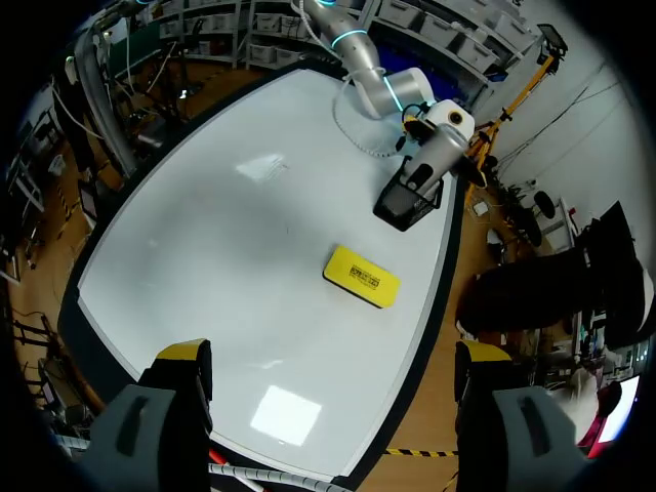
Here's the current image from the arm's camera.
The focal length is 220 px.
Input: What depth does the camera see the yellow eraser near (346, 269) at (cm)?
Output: About 30.2 cm.
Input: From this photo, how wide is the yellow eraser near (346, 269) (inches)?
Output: That'd be about 2.0 in.
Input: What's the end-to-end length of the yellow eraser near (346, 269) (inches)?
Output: Approximately 4.2 in.
